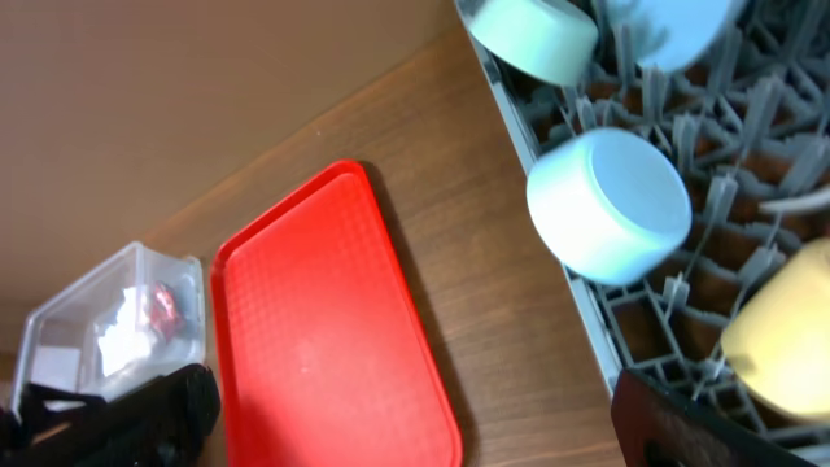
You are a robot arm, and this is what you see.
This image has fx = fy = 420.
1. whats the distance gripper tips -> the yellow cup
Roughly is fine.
25 centimeters
